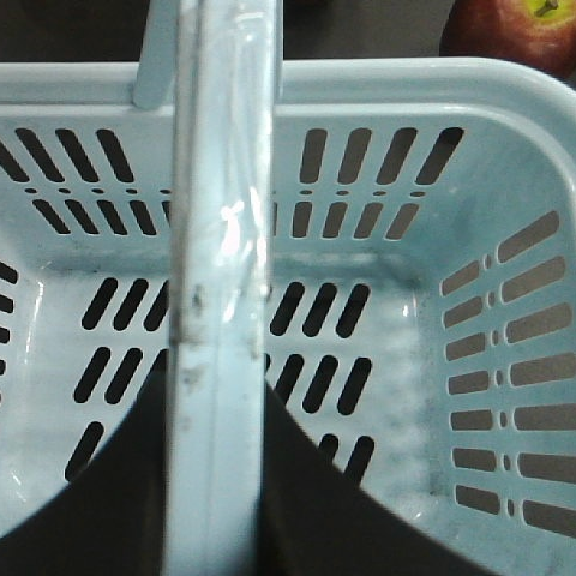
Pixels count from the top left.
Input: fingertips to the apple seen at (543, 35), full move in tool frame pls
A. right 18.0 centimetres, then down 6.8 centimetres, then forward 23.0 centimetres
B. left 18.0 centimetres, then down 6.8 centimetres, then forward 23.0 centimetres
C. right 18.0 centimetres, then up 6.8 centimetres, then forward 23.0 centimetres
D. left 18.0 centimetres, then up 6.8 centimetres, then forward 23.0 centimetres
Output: C
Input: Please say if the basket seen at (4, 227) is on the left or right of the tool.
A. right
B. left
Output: B
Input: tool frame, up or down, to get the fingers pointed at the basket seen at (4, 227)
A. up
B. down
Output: B
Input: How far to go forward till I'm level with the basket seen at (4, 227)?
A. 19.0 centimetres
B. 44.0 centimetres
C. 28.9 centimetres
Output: A
